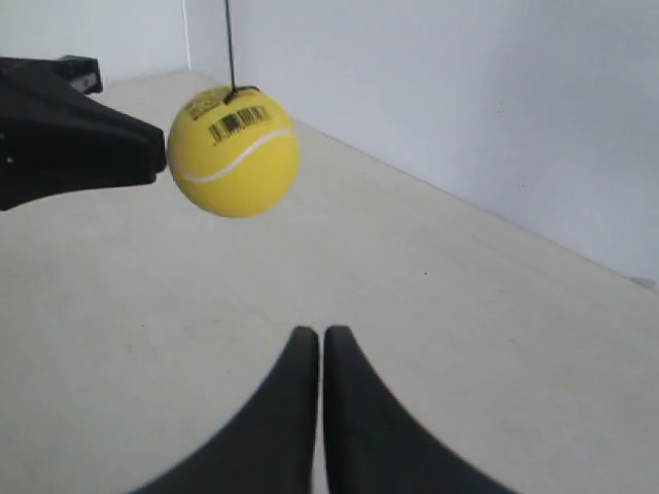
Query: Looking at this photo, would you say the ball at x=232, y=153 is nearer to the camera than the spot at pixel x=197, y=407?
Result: Yes.
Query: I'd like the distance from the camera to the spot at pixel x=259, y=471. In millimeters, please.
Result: Approximately 62 mm.
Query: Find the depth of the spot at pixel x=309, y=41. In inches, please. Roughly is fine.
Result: Approximately 26 in.
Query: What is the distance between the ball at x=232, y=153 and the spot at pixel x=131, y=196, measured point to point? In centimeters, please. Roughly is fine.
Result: Approximately 45 cm.
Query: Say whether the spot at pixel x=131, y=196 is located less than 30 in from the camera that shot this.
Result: Yes.
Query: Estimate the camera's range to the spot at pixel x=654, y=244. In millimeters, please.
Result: Approximately 442 mm.
